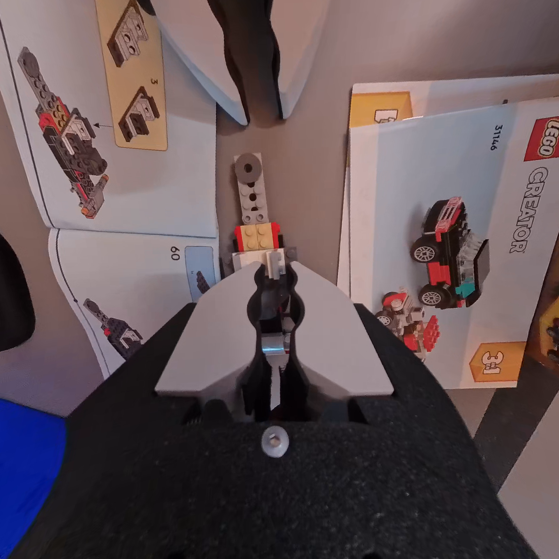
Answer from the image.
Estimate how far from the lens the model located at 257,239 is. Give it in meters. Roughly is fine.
About 0.15 m.
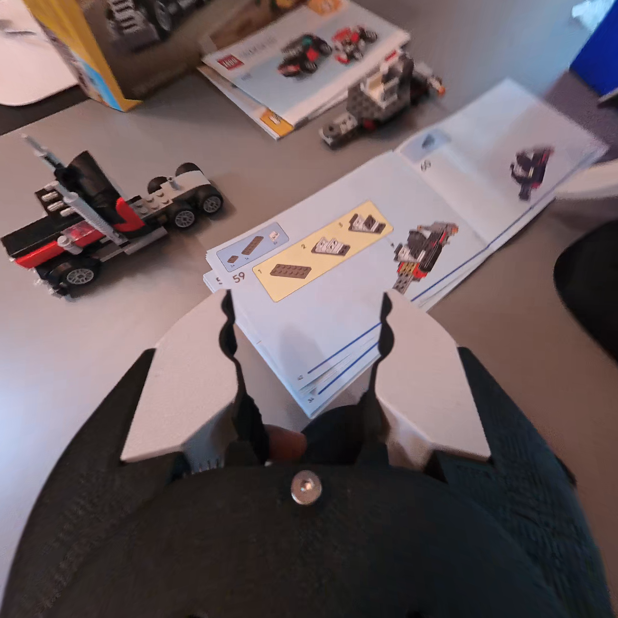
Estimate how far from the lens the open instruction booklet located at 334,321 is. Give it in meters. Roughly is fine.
About 0.19 m.
